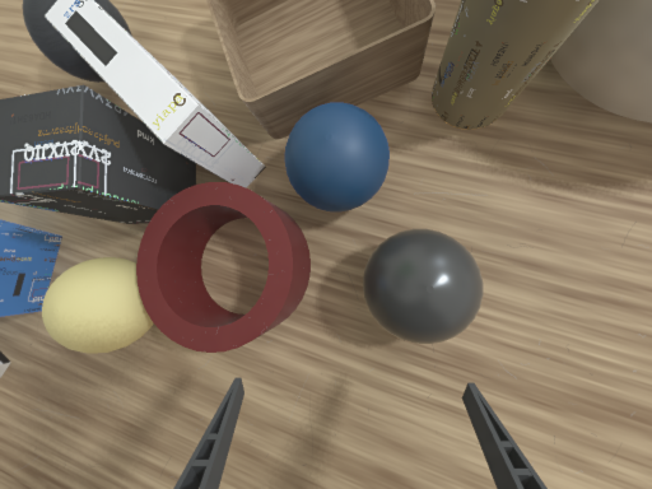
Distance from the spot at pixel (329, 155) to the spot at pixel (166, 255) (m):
0.13 m
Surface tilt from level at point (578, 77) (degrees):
66 deg
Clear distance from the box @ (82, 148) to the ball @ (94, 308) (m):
0.03 m
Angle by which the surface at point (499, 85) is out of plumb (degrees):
0 deg
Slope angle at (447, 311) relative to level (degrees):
25 deg
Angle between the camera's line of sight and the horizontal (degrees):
79 deg
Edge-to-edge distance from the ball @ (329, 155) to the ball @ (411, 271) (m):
0.03 m
